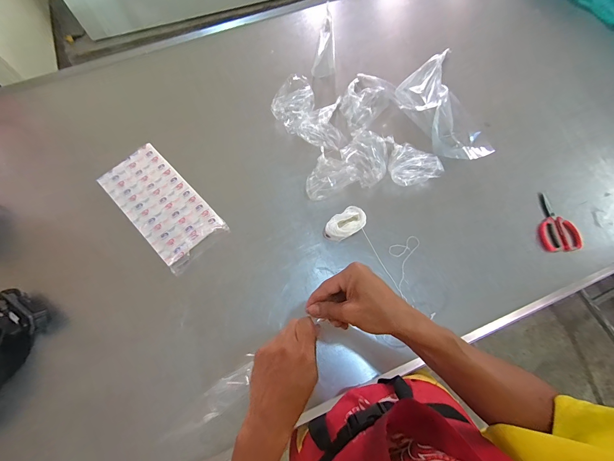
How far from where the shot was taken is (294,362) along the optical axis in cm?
34.3

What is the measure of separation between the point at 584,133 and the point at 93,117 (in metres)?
1.326

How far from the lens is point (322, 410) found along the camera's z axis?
544 millimetres

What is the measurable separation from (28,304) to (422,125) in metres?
0.993

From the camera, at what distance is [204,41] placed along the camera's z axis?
934 mm

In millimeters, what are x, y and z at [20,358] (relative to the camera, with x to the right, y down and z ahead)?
(-564, 251, 580)

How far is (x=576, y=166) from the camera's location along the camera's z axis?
744 millimetres

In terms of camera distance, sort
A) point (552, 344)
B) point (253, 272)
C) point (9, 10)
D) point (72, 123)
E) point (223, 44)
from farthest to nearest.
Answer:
point (9, 10) > point (552, 344) > point (223, 44) > point (72, 123) > point (253, 272)

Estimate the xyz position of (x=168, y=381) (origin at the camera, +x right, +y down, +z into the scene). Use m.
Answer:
(-0.273, 0.297, 0.580)

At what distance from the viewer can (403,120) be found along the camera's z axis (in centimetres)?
79.9

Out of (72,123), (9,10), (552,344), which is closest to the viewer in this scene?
(72,123)

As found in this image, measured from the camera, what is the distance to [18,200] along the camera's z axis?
29.13 inches

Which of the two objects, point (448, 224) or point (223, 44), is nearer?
point (448, 224)

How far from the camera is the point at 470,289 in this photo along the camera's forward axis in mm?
643

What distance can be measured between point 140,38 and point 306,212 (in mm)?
2252

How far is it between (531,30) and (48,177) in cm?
154.1

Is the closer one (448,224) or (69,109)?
(448,224)

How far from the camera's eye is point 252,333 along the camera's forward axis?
60.7cm

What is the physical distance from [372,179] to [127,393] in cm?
68.4

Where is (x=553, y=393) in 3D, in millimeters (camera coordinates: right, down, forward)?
(279, 185, 334)

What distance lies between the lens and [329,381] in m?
0.578

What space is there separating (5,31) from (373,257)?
6.761ft

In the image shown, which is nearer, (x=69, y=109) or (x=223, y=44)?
(x=69, y=109)
